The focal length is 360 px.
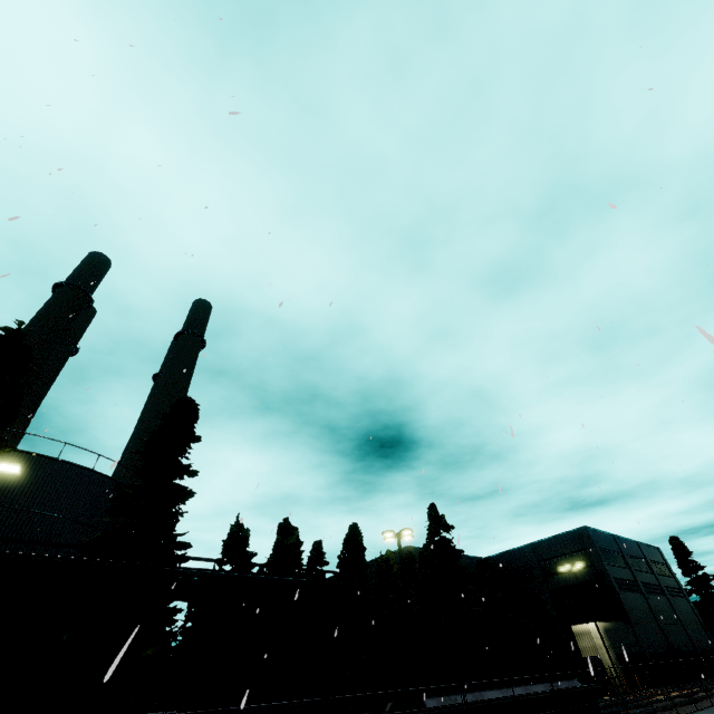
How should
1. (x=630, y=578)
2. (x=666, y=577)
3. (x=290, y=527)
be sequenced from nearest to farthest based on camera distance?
(x=290, y=527), (x=630, y=578), (x=666, y=577)

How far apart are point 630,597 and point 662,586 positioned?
482 inches

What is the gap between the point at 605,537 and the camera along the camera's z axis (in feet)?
156

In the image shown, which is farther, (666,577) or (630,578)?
(666,577)

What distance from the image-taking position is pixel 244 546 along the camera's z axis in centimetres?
4141

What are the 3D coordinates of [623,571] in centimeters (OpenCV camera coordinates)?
(3356, 2709, 4503)

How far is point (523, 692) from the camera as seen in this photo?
47.7ft

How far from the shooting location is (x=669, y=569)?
55.0 metres

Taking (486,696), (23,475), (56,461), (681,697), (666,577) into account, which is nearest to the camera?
(486,696)

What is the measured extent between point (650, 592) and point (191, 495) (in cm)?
5857

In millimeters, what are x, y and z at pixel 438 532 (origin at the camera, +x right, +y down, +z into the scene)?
(7494, 16058, 32625)

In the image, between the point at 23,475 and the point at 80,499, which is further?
the point at 80,499

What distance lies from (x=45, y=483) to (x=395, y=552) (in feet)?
133

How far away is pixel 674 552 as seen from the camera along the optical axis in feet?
226

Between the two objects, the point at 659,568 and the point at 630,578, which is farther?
the point at 659,568

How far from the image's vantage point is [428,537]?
3209 cm

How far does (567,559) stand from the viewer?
45906 mm

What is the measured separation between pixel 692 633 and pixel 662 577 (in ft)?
21.1

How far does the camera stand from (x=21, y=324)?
20.8 m

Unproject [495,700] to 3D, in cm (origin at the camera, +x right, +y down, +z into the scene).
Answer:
(526, 1300, 1352)

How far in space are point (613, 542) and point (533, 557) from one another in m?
10.6

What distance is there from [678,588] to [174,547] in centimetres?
7115

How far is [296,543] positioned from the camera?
130 ft
